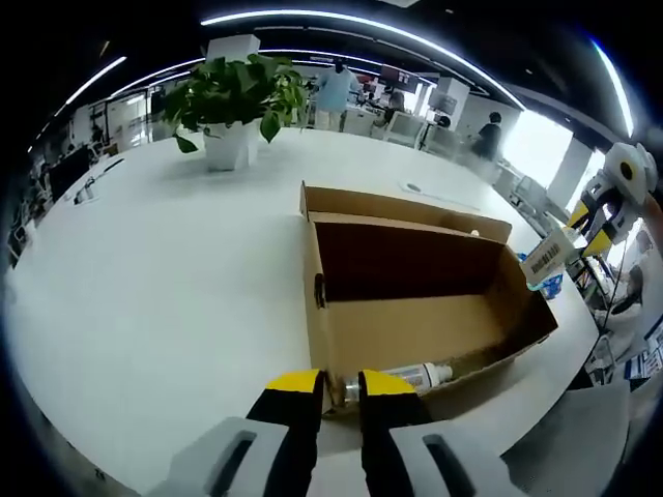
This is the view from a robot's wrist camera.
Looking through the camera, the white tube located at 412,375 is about 17.0 cm away.
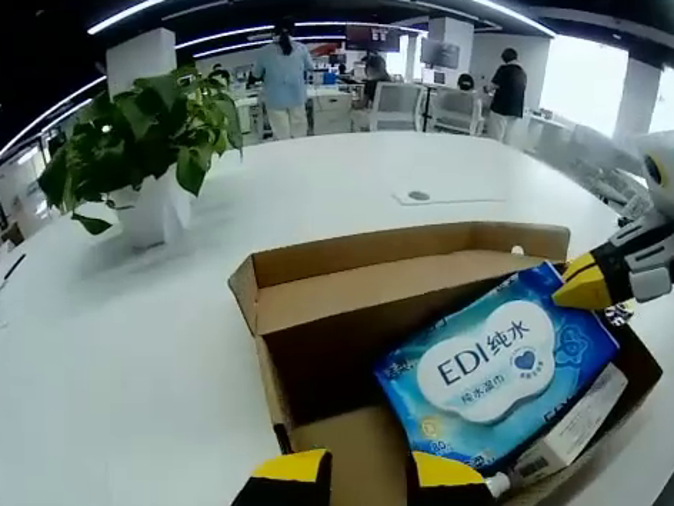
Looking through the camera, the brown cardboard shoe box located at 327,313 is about 19.3 cm away.
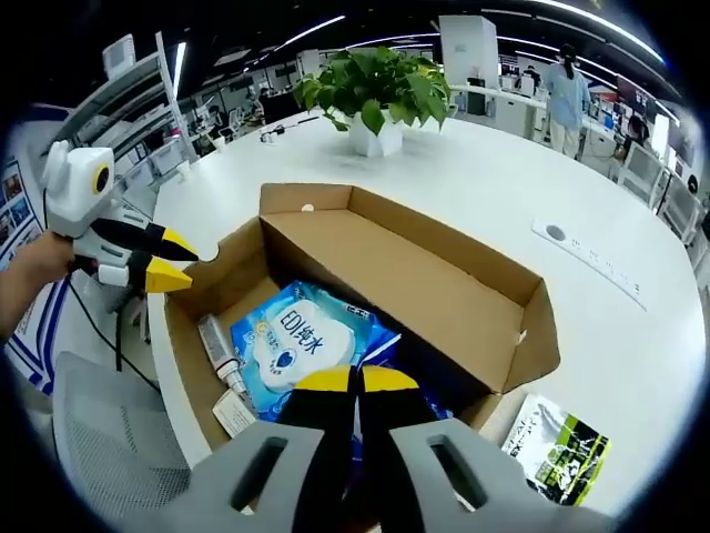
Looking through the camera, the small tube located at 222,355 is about 19.9 cm away.
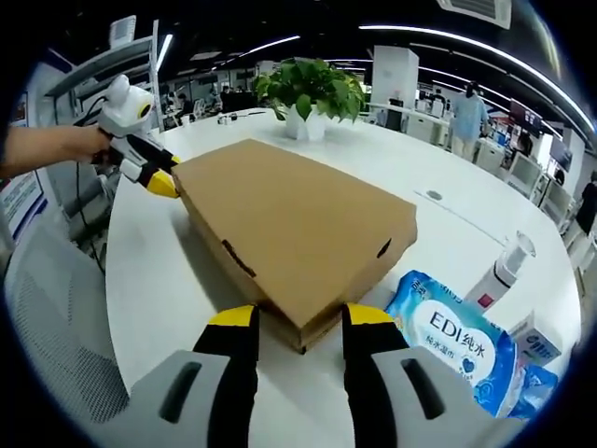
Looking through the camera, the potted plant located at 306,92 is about 48.7 cm away.
